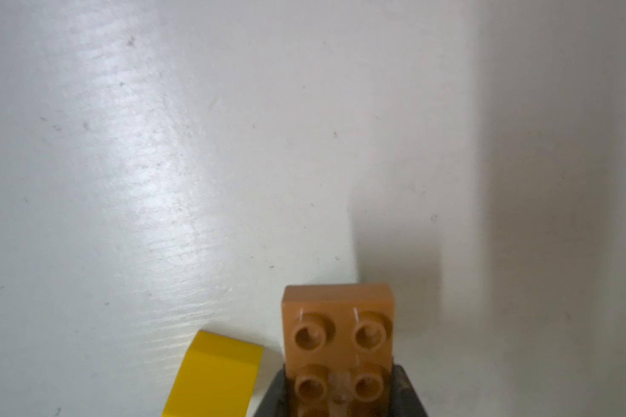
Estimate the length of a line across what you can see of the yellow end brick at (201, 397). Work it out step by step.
Actual span ≈ 3.1 cm
Edges: (171, 389), (246, 410)
Span in pixels = sqrt((246 - 171)^2 + (410 - 389)^2) = 78 px
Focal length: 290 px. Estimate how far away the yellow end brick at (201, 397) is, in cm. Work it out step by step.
Distance from the camera = focal length * actual span / span in pixels = 290 * 3.1 / 78 = 11.5 cm
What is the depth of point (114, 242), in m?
0.120
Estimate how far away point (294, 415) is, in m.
0.088
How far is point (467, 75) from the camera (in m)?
0.116
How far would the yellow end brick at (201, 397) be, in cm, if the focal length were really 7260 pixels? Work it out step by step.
Distance from the camera = focal length * actual span / span in pixels = 7260 * 3.1 / 78 = 288.5 cm
